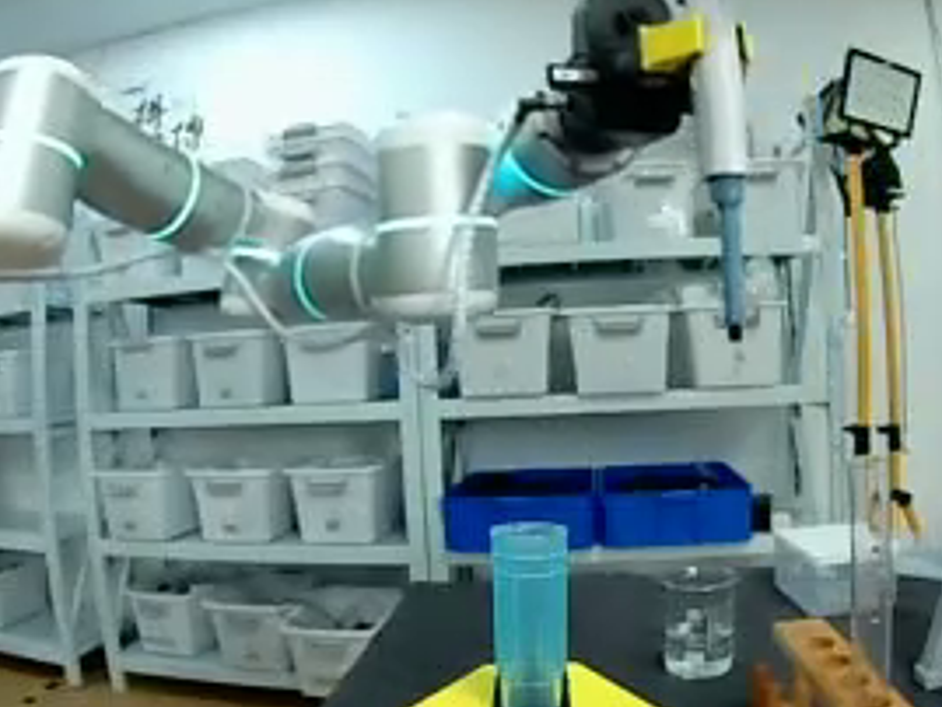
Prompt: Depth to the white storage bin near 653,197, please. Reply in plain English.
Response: The white storage bin near 653,197 sits about 202.2 centimeters away.

